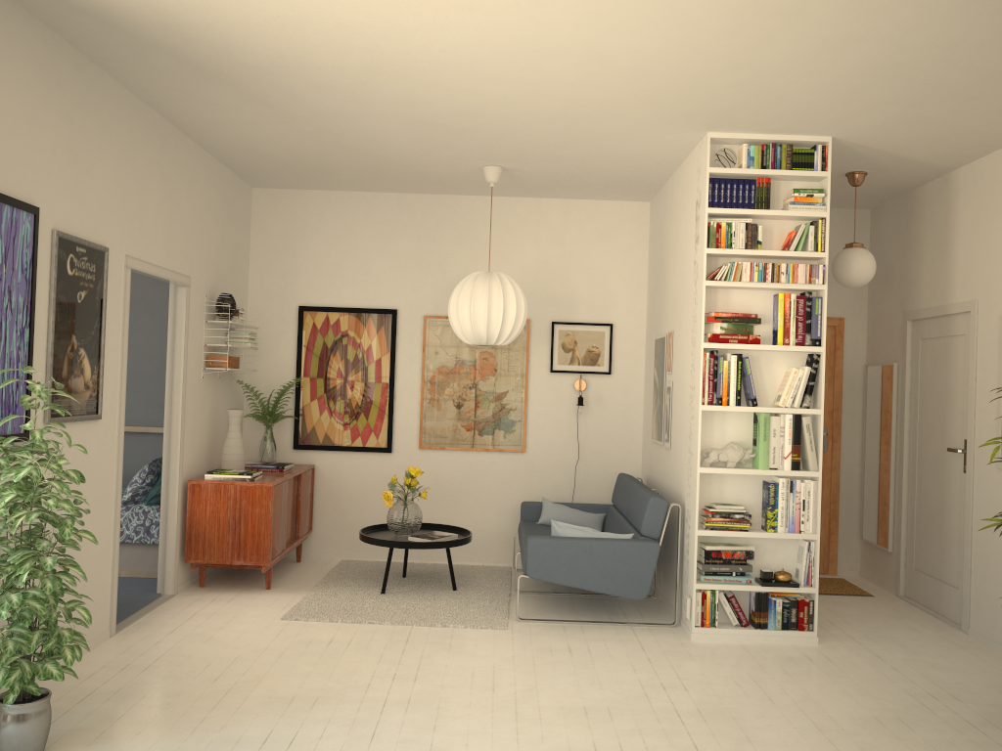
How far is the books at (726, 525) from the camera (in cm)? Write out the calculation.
Endpoints: (704, 525), (749, 526)
Actual size ≈ 26.4 cm
Apparent size = √((749 - 704)² + (526 - 525)²) = 45 px
Focal length ≈ 870 px
Distance = focal length · actual size / apparent size = 870 · 26.4 / 45 = 510.4 cm
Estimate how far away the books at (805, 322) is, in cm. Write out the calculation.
Endpoints: (805, 293), (804, 345)
Actual size ≈ 30.6 cm
Apparent size = √((805 - 804)² + (345 - 293)²) = 52 px
Distance = focal length · actual size / apparent size = 870 · 30.6 / 52 = 512.0 cm
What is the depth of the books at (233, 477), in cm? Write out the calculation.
Endpoints: (204, 477), (262, 476)
Actual size ≈ 38.2 cm
Apparent size = √((262 - 204)² + (477 - 476)²) = 58 px
Distance = focal length · actual size / apparent size = 870 · 38.2 / 58 = 573.0 cm
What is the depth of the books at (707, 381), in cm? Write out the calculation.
Endpoints: (707, 352), (705, 404)
Actual size ≈ 30.5 cm
Apparent size = √((707 - 705)² + (404 - 352)²) = 52 px
Distance = focal length · actual size / apparent size = 870 · 30.5 / 52 = 510.3 cm
